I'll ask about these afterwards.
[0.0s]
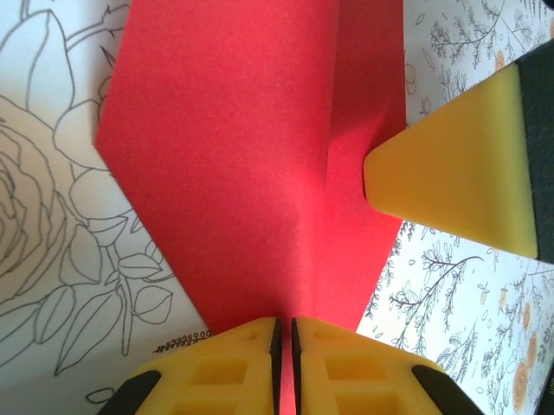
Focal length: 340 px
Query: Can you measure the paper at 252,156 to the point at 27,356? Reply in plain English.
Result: The actual distance between the paper at 252,156 and the point at 27,356 is close to 6.2 cm.
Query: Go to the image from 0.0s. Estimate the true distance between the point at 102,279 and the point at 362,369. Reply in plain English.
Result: The direct distance between the point at 102,279 and the point at 362,369 works out to 5.8 cm.
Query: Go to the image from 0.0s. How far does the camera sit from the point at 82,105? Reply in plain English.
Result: The image puts the point at 82,105 at a depth of 6.8 cm.
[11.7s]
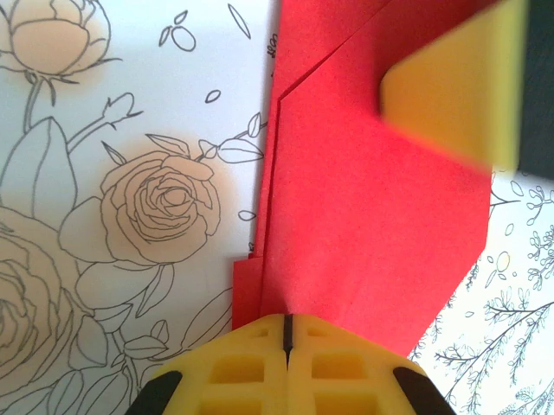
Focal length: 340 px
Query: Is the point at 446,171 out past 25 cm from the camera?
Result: No
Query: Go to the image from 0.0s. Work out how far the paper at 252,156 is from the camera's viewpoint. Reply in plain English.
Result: Measured from the camera, the paper at 252,156 is 8.6 cm away.
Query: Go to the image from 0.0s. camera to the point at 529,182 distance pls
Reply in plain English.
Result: From the lens, the point at 529,182 is about 6.1 cm away.
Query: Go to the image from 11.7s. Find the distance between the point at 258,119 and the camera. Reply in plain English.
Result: The estimated depth of the point at 258,119 from the camera is 8.5 cm.
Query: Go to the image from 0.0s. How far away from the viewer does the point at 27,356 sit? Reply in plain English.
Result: The camera sees the point at 27,356 at a depth of 6.3 cm.
